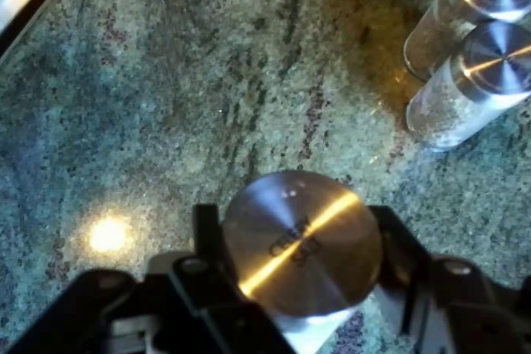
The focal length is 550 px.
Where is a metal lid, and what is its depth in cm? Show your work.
Pixel: (303, 239)
Opposite edges: (282, 171), (327, 315)
Apparent size = sqrt((327 - 282)^2 + (315 - 171)^2) = 151 px
Physical size ≈ 4.1 cm
Distance from the camera = focal length * physical size / apparent size = 550 * 4.1 / 151 = 14.9 cm
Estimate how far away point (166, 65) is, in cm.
38.7
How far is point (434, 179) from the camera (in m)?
0.360
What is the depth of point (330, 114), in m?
0.374
